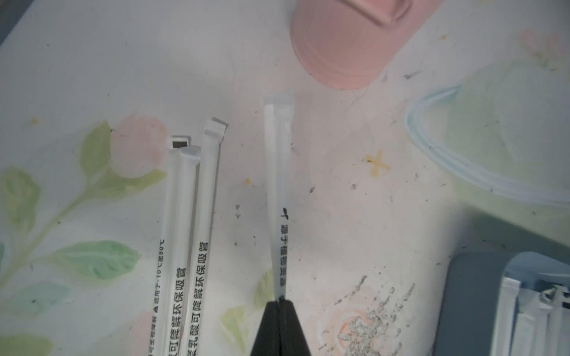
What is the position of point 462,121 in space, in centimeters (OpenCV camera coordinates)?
(17.6, -6.2, 19.1)

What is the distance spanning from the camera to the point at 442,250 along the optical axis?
17.6cm

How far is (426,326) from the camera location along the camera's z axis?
0.550 ft

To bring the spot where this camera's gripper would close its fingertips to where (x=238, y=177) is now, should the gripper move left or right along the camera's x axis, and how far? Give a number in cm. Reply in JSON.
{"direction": "left", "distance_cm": 3.1}

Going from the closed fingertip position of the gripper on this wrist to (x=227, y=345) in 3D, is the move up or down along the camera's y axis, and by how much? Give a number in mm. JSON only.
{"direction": "down", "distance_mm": 54}

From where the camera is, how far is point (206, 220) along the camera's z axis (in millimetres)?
149

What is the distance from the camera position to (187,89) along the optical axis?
15.6 centimetres

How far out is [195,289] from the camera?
0.472 feet

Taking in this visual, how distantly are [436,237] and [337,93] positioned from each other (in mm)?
147

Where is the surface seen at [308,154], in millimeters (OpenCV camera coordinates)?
(24, -27, 165)

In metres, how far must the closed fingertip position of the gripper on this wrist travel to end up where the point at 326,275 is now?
0.07

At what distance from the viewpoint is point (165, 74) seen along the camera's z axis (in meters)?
0.15

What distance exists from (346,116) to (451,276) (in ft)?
0.51

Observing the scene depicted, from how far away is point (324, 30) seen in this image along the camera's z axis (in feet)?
0.43

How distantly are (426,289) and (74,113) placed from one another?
0.30 metres

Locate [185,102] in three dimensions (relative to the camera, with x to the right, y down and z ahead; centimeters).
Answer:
(-7.2, -6.4, 15.4)

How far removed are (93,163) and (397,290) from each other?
251mm

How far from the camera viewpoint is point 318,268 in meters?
0.16

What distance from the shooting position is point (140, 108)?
14.9 centimetres

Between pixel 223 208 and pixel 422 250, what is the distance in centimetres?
17.2

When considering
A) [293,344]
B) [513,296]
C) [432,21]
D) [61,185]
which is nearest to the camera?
[293,344]

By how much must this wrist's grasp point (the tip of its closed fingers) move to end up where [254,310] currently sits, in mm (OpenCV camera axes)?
(-18, 33, 53)

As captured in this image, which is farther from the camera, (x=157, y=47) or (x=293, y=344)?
(x=157, y=47)

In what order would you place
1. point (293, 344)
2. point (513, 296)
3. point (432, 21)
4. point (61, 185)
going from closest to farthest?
1. point (293, 344)
2. point (61, 185)
3. point (513, 296)
4. point (432, 21)

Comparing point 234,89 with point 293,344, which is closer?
point 293,344

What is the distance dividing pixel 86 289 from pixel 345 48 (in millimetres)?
230

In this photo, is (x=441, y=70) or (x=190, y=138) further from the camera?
(x=441, y=70)
